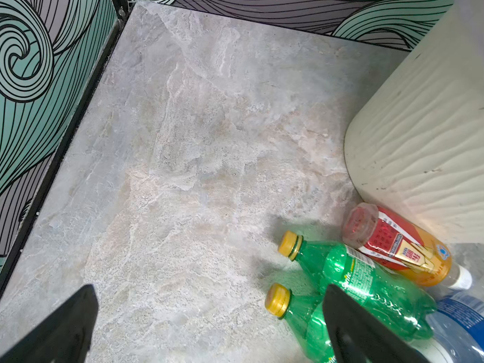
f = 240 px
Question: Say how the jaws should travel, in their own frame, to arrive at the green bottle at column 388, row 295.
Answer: 19.1 cm right, 14.5 cm down, 9.9 cm forward.

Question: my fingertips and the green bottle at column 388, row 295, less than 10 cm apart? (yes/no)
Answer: No.

